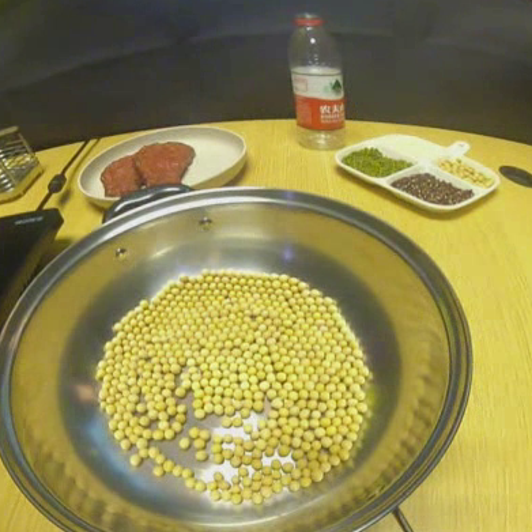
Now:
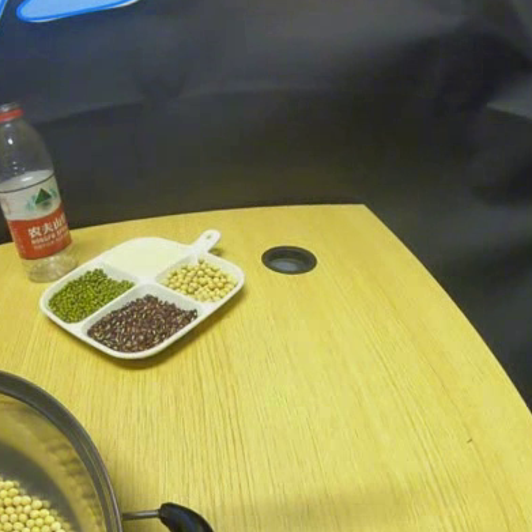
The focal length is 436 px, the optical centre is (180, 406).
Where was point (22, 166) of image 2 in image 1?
[319, 59]
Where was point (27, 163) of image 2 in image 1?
[322, 59]
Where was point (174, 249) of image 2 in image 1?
[434, 148]
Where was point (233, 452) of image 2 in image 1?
[521, 288]
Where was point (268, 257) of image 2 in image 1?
[504, 171]
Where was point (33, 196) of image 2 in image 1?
[329, 83]
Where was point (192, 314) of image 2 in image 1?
[469, 192]
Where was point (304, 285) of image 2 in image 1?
out of view
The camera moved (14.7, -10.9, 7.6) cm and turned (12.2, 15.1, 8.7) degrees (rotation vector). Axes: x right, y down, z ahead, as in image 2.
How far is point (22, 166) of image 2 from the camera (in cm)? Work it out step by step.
Same point in image 1: (319, 59)
Lens distortion: too large to triangulate
Depth ≈ 32.8 cm
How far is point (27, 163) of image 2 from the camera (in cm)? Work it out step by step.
Same point in image 1: (322, 59)
Lens distortion: too large to triangulate
Depth ≈ 32.8 cm
